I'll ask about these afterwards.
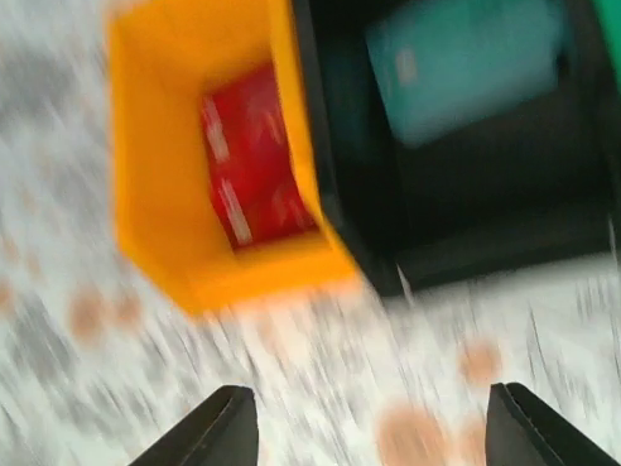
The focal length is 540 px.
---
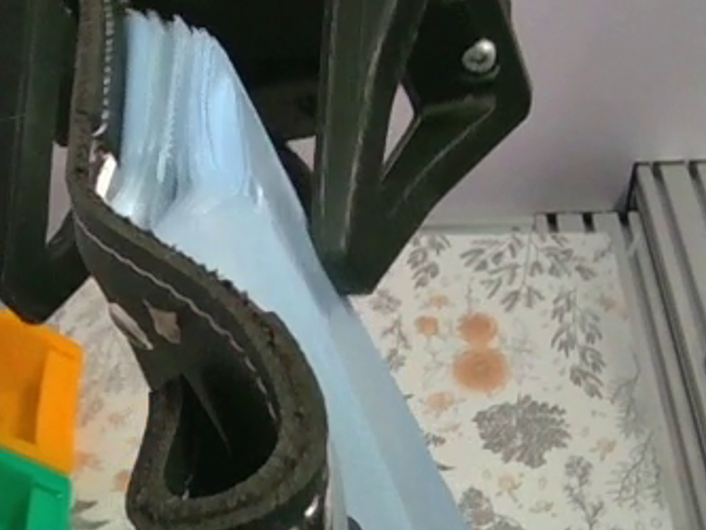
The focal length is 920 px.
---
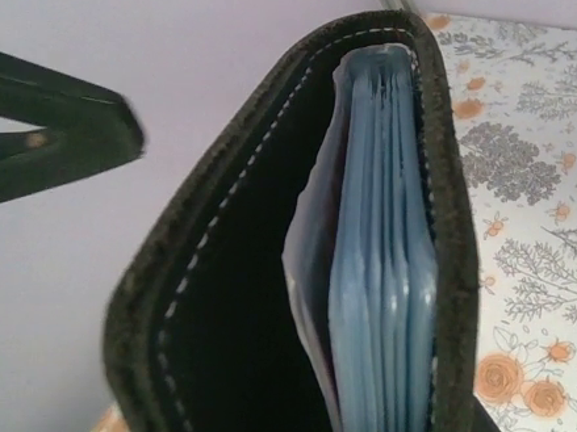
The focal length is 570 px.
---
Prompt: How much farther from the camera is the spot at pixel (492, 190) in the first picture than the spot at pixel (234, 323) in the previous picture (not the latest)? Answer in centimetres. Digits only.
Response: 18.5

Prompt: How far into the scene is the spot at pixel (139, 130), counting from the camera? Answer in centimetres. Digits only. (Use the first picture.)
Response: 31.1

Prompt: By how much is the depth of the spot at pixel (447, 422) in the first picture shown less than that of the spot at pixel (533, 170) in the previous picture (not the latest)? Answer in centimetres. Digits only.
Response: 58.4

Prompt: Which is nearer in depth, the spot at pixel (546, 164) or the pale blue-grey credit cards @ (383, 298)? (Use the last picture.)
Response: pale blue-grey credit cards @ (383, 298)

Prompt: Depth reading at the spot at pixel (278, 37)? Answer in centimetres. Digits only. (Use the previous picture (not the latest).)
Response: 20.1

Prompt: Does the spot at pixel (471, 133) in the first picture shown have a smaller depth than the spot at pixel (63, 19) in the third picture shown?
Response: Yep

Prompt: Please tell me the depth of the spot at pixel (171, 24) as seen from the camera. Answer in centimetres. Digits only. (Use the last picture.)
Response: 59.6

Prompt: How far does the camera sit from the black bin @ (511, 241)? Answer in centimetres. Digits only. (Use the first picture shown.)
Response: 20.9

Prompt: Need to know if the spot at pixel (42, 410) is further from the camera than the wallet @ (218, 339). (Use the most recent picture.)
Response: Yep

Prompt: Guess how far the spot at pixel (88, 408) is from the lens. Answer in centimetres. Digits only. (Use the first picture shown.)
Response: 39.7

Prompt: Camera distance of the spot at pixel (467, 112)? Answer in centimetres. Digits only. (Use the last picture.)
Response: 60.5

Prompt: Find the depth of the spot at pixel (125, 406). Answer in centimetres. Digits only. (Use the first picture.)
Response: 37.9

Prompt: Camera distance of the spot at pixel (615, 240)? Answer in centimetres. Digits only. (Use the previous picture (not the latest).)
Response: 79.7

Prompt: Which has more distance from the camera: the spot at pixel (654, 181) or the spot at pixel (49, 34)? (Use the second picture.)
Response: spot at pixel (654, 181)

